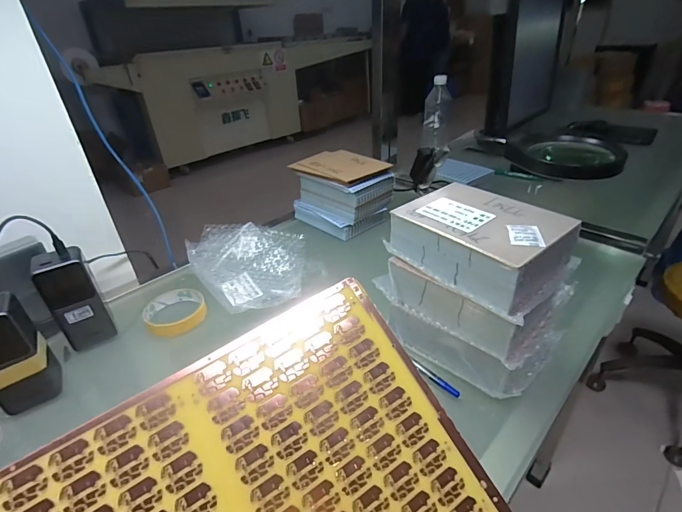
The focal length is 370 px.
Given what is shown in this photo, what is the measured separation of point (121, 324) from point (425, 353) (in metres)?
0.440

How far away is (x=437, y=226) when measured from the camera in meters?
0.377

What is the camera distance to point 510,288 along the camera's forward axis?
32.7cm

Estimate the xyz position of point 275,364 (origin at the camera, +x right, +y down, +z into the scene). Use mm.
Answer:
(-39, 65, 220)

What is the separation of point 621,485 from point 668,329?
2.116 feet

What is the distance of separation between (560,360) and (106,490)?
45.8 cm

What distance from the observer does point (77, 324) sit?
1.530 ft

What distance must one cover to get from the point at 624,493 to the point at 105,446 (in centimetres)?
133.9

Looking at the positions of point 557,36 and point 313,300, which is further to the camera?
point 557,36

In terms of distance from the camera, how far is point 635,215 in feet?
3.805

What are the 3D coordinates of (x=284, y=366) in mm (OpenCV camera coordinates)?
(-34, 66, 221)

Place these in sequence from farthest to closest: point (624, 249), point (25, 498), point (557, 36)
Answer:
point (557, 36), point (624, 249), point (25, 498)

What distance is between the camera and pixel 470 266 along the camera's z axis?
35.4cm

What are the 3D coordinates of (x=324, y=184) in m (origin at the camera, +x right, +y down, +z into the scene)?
(-0.030, -0.133, 0.690)

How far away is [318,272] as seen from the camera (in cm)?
59.9

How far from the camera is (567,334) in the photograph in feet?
1.520

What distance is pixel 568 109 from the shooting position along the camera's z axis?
4.459ft

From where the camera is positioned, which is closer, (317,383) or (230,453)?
(230,453)

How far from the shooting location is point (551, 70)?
1113 mm

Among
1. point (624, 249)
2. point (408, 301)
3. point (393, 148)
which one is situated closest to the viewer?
point (408, 301)

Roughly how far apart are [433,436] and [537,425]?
232 millimetres

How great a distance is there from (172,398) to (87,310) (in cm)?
35.0

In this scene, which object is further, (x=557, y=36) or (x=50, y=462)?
(x=557, y=36)
